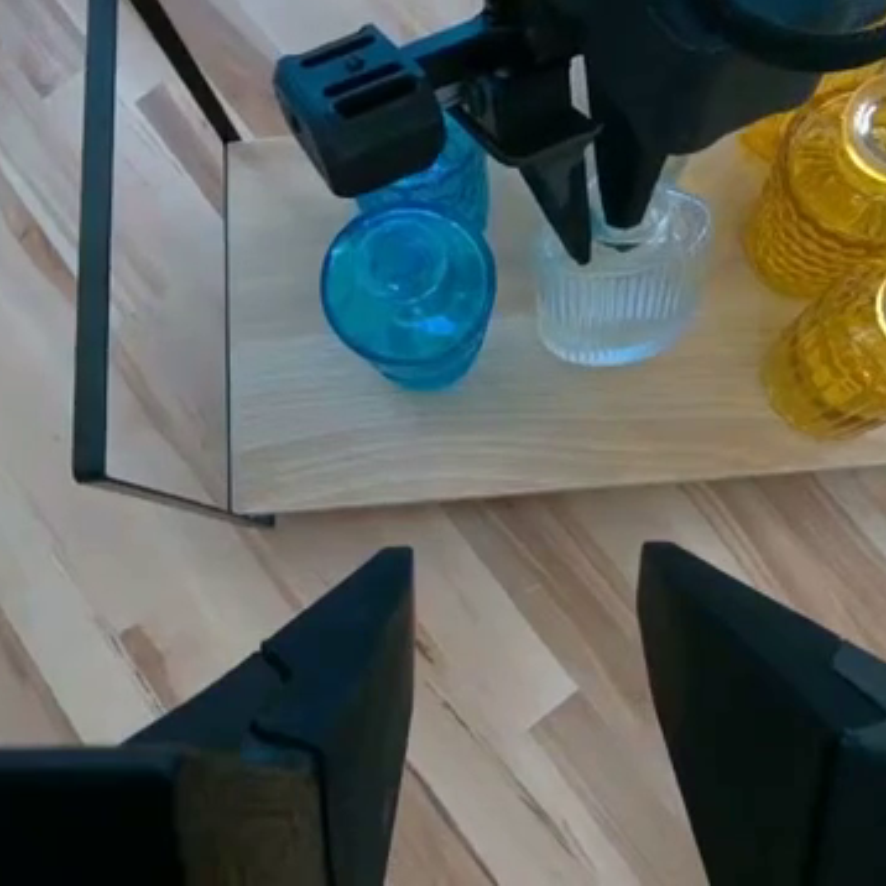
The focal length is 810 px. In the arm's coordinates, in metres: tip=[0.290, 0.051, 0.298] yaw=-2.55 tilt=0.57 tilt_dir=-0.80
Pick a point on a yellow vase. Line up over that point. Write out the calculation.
Yellow vase: at (874, 352)
Spot straight below the gripper: (545, 601)
Error right in the image ~ 0.123 m
Error up in the image ~ 0.088 m
Image right, in the arm's axes = (cos(yaw), sin(yaw)) = (cos(-2.55), sin(-2.55)) = (-0.830, -0.558)
Image up, in the arm's axes = (-sin(yaw), cos(yaw)) = (0.558, -0.830)
Move = error right * image right + error up * image up = 0.123 * (-0.830, -0.558) + 0.088 * (0.558, -0.830) = (-0.053, -0.142) m
New position = tip + move = (0.290, 0.051) + (-0.053, -0.142) = (0.237, -0.091) m
Distance to move = sqrt((-0.053)**2 + (-0.142)**2) = 0.152 m
Lined up before the move (within 0.02 m)? 0.152 >= 0.02, so no
